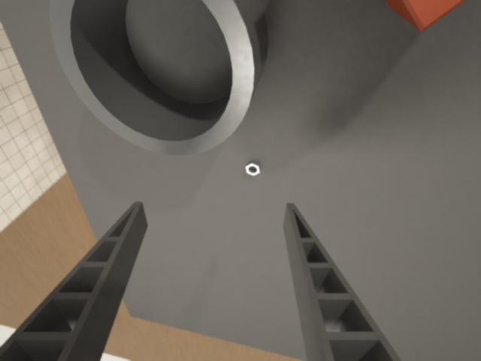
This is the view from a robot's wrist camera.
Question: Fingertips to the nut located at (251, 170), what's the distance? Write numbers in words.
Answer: Three inches.

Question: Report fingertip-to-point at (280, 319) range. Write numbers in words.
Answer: Eleven inches.

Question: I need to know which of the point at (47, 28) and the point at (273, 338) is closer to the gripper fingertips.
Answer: The point at (47, 28).

